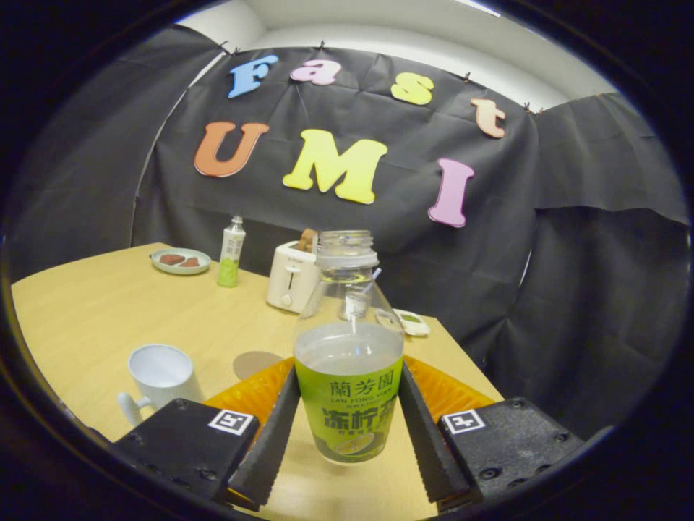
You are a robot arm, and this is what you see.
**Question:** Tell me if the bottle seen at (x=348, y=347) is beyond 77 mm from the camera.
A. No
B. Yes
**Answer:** B. Yes

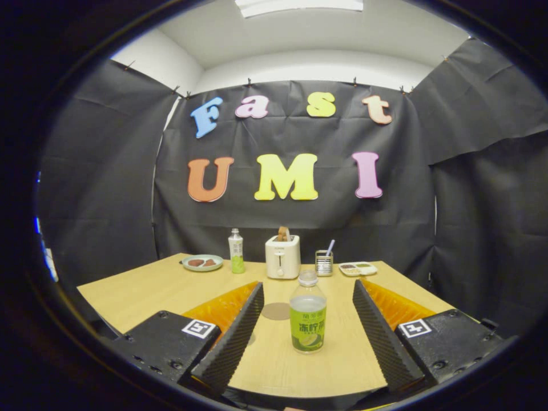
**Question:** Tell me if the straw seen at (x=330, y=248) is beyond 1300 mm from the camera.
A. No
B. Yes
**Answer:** A. No

